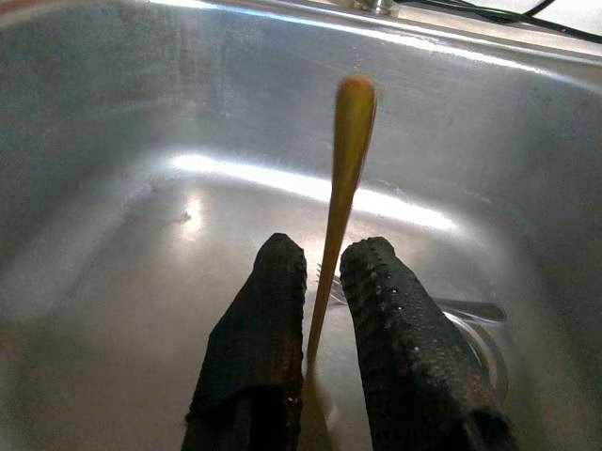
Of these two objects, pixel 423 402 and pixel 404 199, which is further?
pixel 404 199

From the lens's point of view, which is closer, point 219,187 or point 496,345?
point 496,345

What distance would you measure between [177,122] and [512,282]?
0.354m

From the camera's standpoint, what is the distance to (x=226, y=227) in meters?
0.372

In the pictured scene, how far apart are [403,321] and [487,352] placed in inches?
11.57

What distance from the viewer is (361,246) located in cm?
9.5

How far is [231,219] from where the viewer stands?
38.0cm

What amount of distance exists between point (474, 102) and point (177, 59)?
26.3 cm

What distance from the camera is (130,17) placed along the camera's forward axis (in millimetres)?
302

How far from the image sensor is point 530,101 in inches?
12.15

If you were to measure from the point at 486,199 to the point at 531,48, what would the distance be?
13.6 cm

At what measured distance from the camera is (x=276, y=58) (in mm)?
330

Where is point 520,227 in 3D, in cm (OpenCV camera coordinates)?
(20.5, 0.4, 34.9)

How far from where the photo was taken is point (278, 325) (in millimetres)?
67

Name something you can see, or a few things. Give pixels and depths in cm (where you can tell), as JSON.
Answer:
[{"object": "drain", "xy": [475, 324], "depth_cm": 33.1}, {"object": "slim yellow-brown utensil handle", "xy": [345, 160]}]

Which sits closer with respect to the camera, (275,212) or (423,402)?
(423,402)

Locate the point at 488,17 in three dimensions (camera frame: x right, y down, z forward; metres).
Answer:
(0.183, -0.200, 0.362)

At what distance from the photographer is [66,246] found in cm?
31.0
